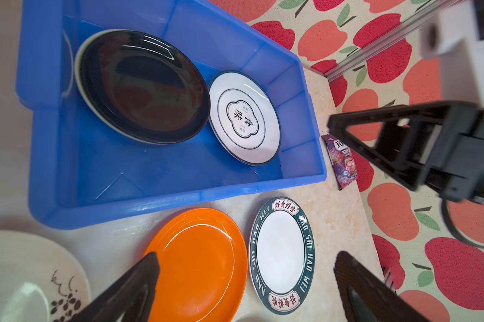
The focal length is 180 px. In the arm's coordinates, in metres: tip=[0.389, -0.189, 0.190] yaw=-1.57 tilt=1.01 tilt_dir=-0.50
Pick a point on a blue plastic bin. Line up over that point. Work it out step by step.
Blue plastic bin: at (100, 176)
Where the gripper would land: (161, 245)
Gap right in the picture ≈ -0.072 m
Gap up in the picture ≈ 0.068 m
Picture right, in the arm's axes = (cos(yaw), sin(yaw)) = (cos(-1.57), sin(-1.57)) = (0.001, -1.000)
Picture up, in the arm's axes = (-sin(yaw), cos(yaw)) = (1.000, 0.001)
Move = gap right × picture right + gap up × picture up = -0.072 × (0.001, -1.000) + 0.068 × (1.000, 0.001) = (0.068, 0.072) m
New position = tip + move = (0.389, -0.189) + (0.068, 0.072) = (0.457, -0.117) m
Length of the move = √(0.068² + 0.072²) = 0.099 m
Lined up to begin with (within 0.02 m)? 0.099 ≥ 0.02, so no
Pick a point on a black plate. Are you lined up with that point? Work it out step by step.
Black plate: at (142, 86)
Where the gripper would land: (161, 245)
Gap right in the picture ≈ -0.055 m
Gap up in the picture ≈ 0.176 m
Picture right, in the arm's axes = (cos(yaw), sin(yaw)) = (cos(-1.57), sin(-1.57)) = (0.001, -1.000)
Picture up, in the arm's axes = (-sin(yaw), cos(yaw)) = (1.000, 0.001)
Move = gap right × picture right + gap up × picture up = -0.055 × (0.001, -1.000) + 0.176 × (1.000, 0.001) = (0.176, 0.055) m
New position = tip + move = (0.389, -0.189) + (0.176, 0.055) = (0.565, -0.134) m
Length of the move = √(0.176² + 0.055²) = 0.184 m
Lined up (within 0.02 m)? 0.184 ≥ 0.02, so no
